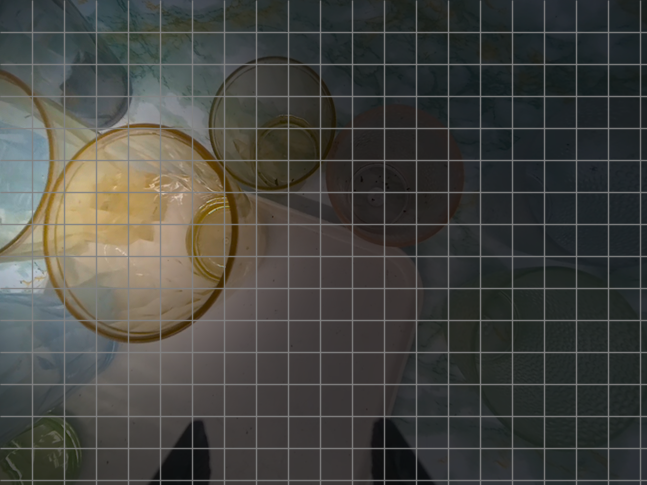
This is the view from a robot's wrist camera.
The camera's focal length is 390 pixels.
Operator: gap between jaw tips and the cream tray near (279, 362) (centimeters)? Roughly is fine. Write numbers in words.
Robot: twenty centimetres
